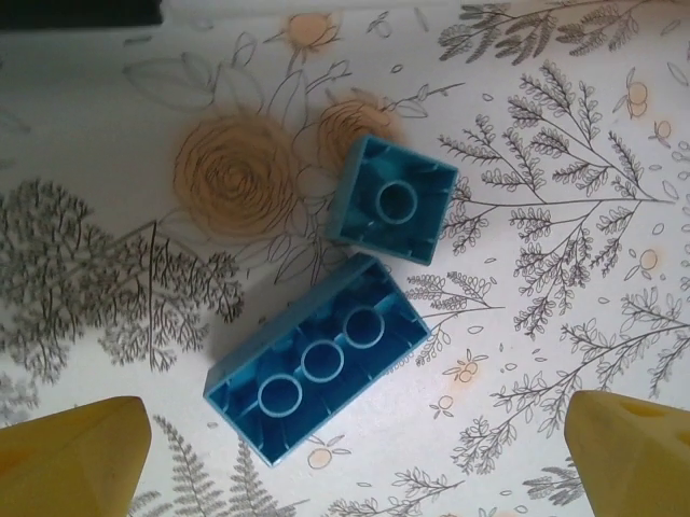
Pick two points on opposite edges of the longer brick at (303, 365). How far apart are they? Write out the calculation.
Actual span ≈ 6.3 cm
Edges: (231, 425), (398, 288)
Span in pixels = sqrt((398 - 231)^2 + (425 - 288)^2) = 216 px
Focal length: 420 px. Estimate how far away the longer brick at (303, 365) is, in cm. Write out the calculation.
Depth = focal length * actual span / span in pixels = 420 * 6.3 / 216 = 12.2 cm
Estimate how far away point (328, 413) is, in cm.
12.7
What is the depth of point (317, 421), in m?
0.13
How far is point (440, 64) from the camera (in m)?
0.15
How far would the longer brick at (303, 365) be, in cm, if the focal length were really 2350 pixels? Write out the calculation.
Depth = focal length * actual span / span in pixels = 2350 * 6.3 / 216 = 68.5 cm
